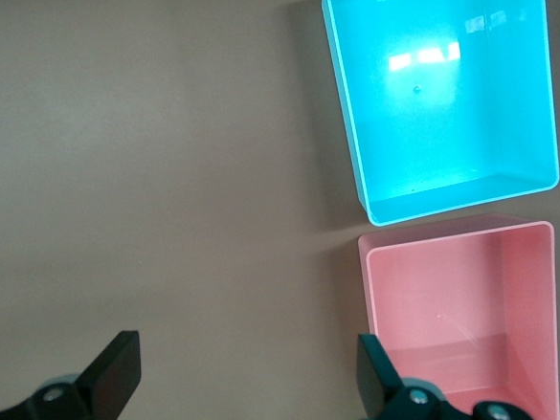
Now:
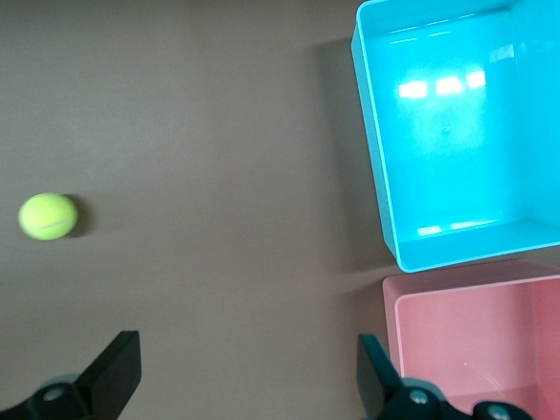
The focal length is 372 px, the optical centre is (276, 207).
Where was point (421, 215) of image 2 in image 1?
[393, 173]
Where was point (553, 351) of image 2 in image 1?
[519, 299]
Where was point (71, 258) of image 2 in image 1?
[53, 226]
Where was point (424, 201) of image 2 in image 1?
[397, 159]
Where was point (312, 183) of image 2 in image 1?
[287, 144]
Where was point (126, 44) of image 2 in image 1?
[96, 8]
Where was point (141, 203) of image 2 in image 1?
[119, 169]
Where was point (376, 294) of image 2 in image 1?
[352, 251]
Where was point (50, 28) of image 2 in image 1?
out of view
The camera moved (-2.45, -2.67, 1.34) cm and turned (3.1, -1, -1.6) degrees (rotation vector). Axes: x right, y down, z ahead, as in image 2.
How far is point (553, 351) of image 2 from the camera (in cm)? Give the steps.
In image 1: (519, 299)
Lens distortion: small
Without the rotation = (519, 299) rotated by (-3.1, 1, 1.6) degrees = (529, 329)
Shift in x = 529 - 553 = -24 px
Pixels from centre = 529 - 276 = 253 px
Depth = (focal length · move right - pixels from centre · move ahead) / shift = (372 · (-2.45) - 253 · 1.34) / (-24) = (-911.4 - 339.02) / (-24) = -1250.42 / (-24) = 52.1 cm
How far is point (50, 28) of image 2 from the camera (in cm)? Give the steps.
In image 1: out of view, so can't triangulate
Depth ≈ 52.2 cm
